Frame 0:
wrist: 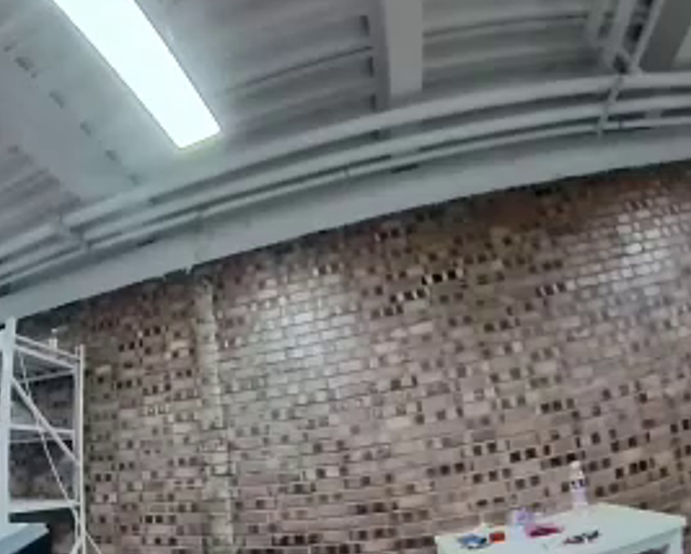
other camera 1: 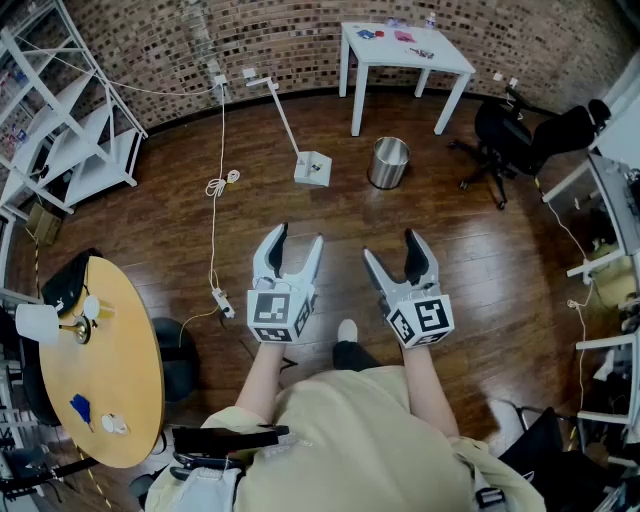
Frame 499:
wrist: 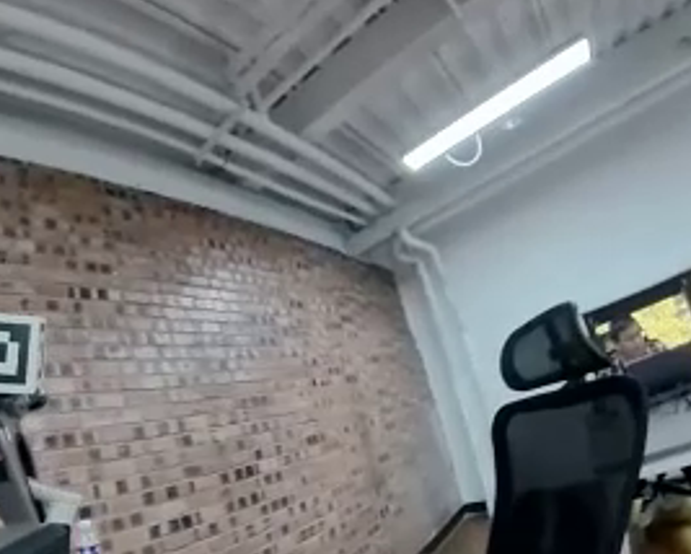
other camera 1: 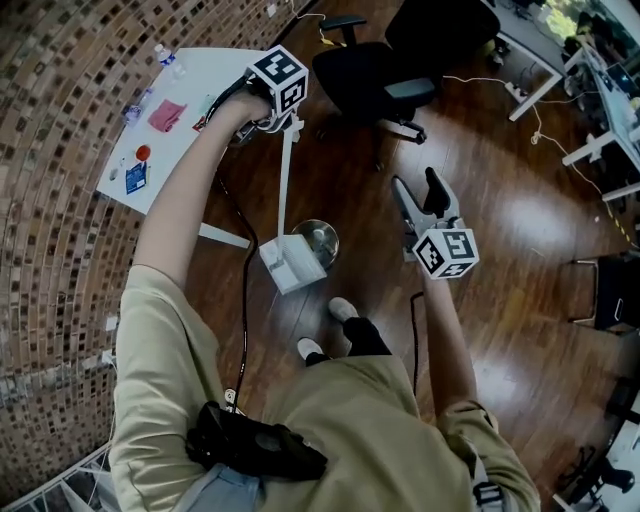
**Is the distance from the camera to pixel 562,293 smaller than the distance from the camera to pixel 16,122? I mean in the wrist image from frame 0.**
No.

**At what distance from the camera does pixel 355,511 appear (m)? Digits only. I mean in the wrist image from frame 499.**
1.98

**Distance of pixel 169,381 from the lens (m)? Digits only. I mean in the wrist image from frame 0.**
1.94

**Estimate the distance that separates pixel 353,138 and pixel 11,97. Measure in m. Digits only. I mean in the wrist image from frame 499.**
2.25

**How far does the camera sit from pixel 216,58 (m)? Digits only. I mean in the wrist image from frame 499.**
1.90

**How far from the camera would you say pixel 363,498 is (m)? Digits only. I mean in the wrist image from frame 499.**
2.09

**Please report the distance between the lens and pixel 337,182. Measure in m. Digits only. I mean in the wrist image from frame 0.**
2.37

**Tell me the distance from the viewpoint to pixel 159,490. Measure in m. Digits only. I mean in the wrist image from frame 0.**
1.68

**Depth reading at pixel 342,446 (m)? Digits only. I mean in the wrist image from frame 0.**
1.76

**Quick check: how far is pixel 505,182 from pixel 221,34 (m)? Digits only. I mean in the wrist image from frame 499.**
2.28

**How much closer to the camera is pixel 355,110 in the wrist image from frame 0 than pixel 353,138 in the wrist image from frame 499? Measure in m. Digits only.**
0.66

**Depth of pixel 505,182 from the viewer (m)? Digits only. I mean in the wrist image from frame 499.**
3.13

